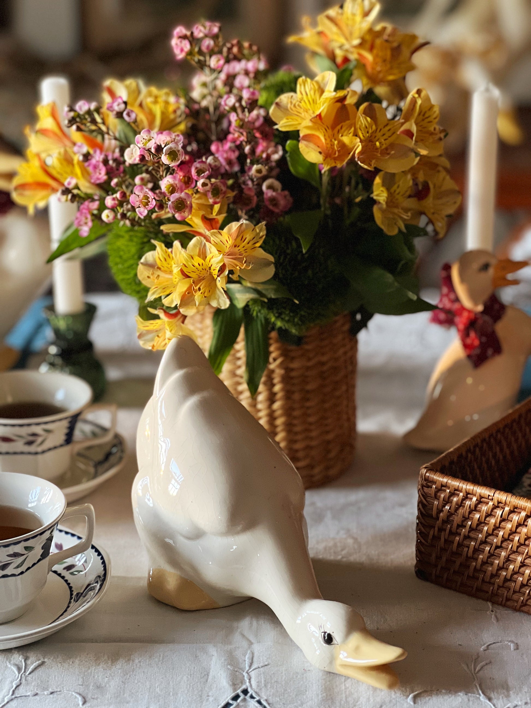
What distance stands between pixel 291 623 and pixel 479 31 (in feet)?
7.04

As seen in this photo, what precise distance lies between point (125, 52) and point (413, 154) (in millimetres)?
2589

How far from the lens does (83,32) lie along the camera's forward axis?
2891mm

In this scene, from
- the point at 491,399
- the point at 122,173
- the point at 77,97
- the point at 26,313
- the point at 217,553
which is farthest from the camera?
the point at 77,97

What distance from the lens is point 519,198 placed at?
115 inches

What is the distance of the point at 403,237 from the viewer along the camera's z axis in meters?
0.67

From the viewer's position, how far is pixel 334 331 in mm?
706

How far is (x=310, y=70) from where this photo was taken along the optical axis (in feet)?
8.42

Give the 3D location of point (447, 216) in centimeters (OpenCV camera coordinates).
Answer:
(16, -12, 67)

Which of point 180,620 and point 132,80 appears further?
point 132,80

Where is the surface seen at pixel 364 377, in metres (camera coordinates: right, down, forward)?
(0.13, 0.03, 1.01)

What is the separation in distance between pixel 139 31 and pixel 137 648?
2.75 metres

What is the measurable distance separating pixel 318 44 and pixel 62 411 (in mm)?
430

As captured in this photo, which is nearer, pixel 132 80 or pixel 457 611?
pixel 457 611

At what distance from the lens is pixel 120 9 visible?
283 centimetres

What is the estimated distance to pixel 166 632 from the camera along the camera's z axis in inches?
21.0

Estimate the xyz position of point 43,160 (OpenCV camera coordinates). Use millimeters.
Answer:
(-199, -175, 693)

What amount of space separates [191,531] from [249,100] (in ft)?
1.12

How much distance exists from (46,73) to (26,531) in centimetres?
265

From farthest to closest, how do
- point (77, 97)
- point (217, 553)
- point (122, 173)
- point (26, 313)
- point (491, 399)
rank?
point (77, 97)
point (26, 313)
point (491, 399)
point (122, 173)
point (217, 553)

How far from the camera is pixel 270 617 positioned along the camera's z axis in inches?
21.6

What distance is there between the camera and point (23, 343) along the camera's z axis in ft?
3.54

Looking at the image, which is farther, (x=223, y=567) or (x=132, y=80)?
(x=132, y=80)
